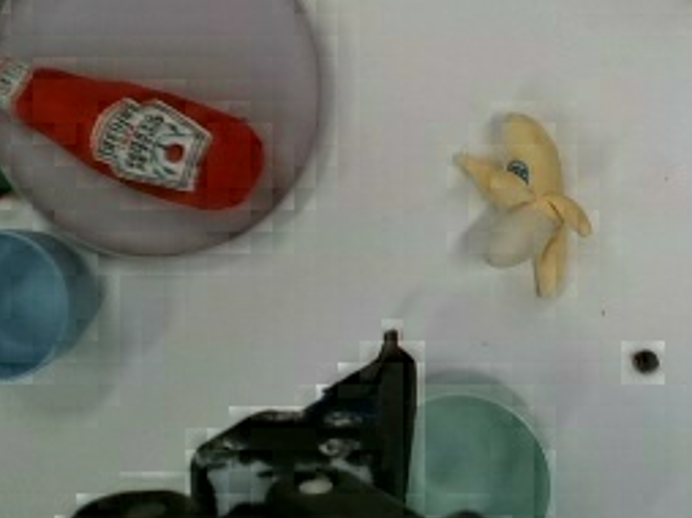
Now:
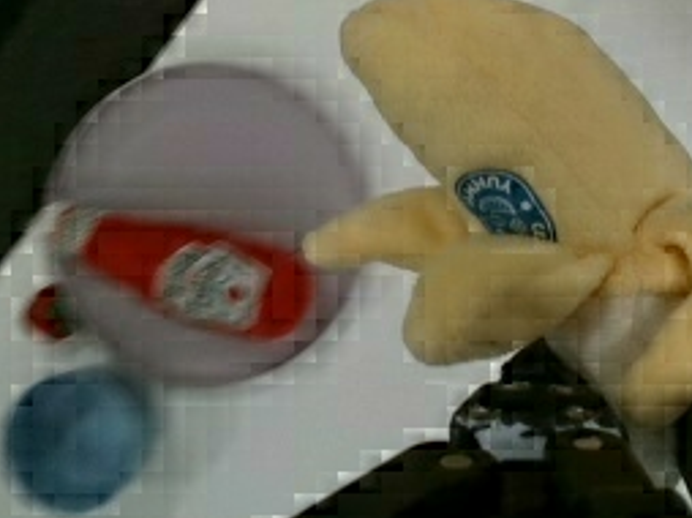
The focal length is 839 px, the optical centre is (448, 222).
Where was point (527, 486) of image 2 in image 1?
on the gripper
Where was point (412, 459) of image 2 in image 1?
on the gripper
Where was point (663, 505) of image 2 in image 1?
on the gripper
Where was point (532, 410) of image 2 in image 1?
on the gripper
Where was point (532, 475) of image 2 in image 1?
on the gripper
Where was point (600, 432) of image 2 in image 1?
on the gripper
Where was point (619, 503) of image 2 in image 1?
on the gripper
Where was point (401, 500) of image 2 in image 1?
on the gripper
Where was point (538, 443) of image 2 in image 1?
on the gripper
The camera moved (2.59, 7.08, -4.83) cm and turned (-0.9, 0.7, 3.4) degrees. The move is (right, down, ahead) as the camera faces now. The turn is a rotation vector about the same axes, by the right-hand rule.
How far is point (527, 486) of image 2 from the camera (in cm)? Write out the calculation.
In image 1: it moves with the camera, so can't triangulate
Depth by eye ≈ 10.3 cm
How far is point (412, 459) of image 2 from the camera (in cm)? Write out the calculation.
In image 1: it moves with the camera, so can't triangulate
Depth by eye ≈ 10.8 cm
